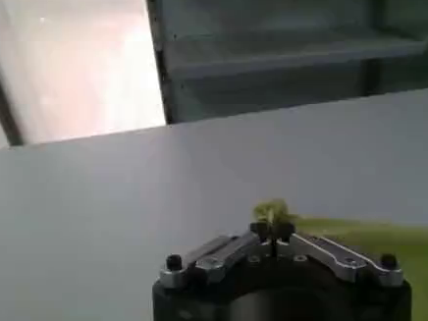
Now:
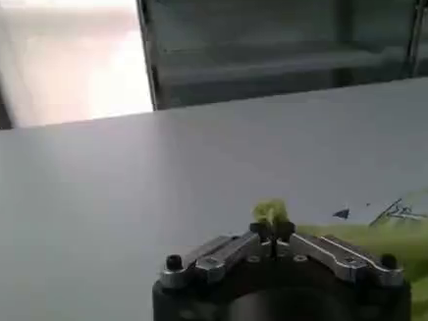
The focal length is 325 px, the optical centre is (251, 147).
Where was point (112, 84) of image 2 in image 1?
[119, 74]
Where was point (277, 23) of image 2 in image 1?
[300, 5]
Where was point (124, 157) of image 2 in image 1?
[110, 205]
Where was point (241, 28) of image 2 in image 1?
[261, 12]
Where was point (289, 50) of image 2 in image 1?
[314, 37]
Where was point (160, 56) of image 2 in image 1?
[168, 42]
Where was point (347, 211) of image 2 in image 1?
out of view
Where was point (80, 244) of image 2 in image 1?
out of view
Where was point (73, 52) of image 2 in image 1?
[76, 39]
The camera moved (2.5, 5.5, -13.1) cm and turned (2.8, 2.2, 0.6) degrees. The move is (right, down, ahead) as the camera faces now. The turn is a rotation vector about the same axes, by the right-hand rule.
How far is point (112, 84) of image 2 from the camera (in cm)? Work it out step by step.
Match in image 1: (119, 74)
Lens distortion: small
Without the rotation = (119, 74) rotated by (-2.8, -2.2, -0.6) degrees = (105, 91)
Shift in x = 105 - 112 = -7 px, too small to triangulate
Depth ~ 156.5 cm
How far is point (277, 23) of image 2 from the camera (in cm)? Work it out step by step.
Match in image 1: (300, 5)
Lens distortion: small
Without the rotation = (300, 5) rotated by (-2.8, -2.2, -0.6) degrees = (285, 24)
Shift in x = 285 - 277 = 8 px, too small to triangulate
Depth ~ 147.9 cm
